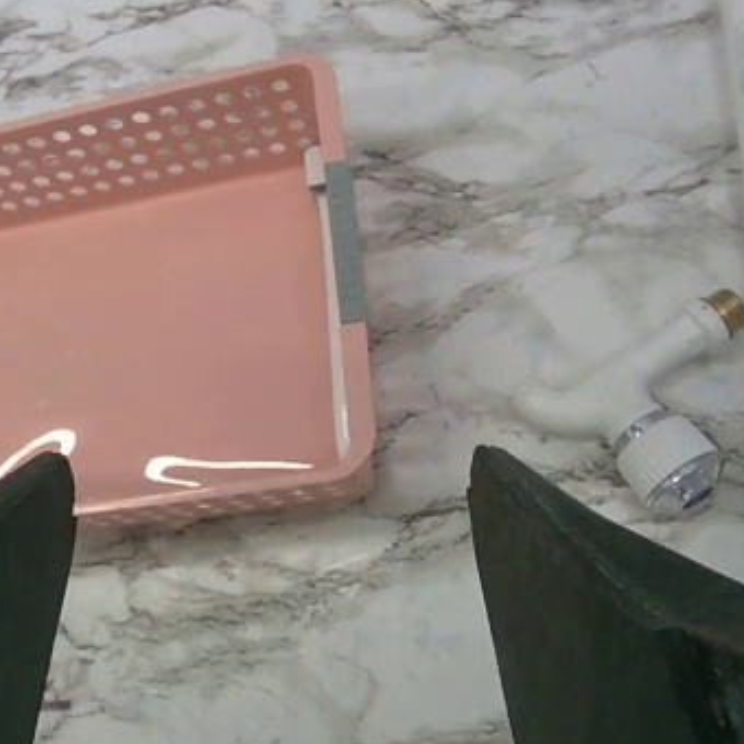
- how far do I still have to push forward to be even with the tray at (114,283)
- 268 mm.
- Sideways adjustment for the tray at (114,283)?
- 101 mm to the left.
